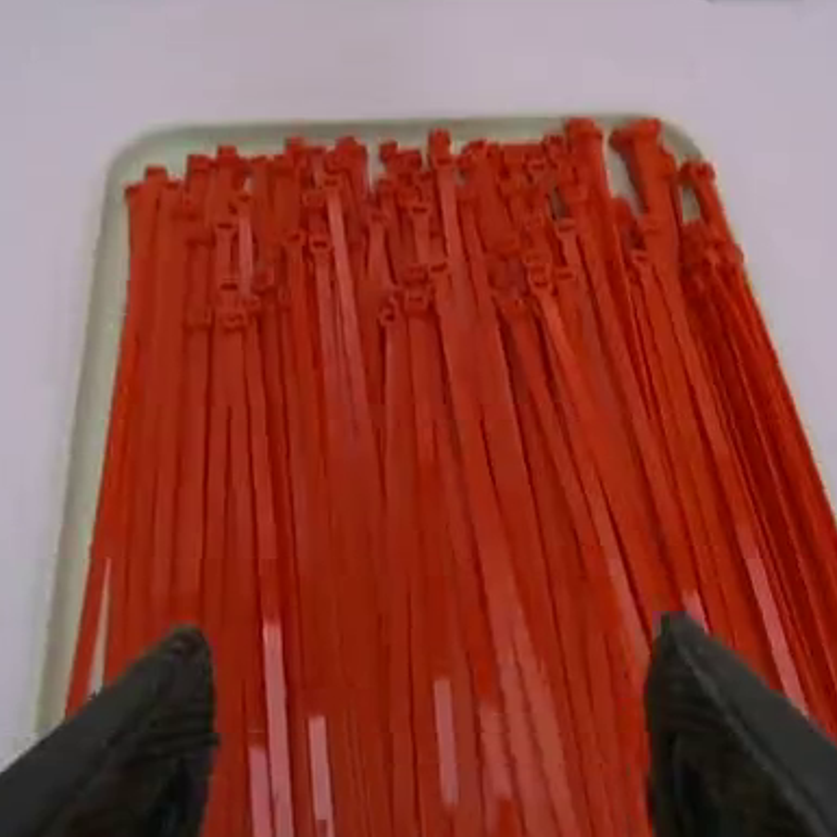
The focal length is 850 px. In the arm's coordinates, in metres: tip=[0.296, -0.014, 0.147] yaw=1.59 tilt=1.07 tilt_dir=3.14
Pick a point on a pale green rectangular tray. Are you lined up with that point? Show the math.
Pale green rectangular tray: pixel (83, 479)
Going straight down, the gripper lands at: (409, 834)
Error right in the image: about -0.114 m
Error up in the image: about 0.108 m
Image right, in the arm's axes = (cos(yaw), sin(yaw)) = (cos(1.59), sin(1.59)) = (-0.019, 1.000)
Image up, in the arm's axes = (-sin(yaw), cos(yaw)) = (-1.000, -0.019)
Move = error right * image right + error up * image up = -0.114 * (-0.019, 1.000) + 0.108 * (-1.000, -0.019) = (-0.106, -0.116) m
Target = tip + move = (0.296, -0.014) + (-0.106, -0.116) = (0.190, -0.130) m
Length of the move = sqrt((-0.106)^2 + (-0.116)^2) = 0.157 m
Lined up (within 0.02 m)? 0.157 >= 0.02, so no
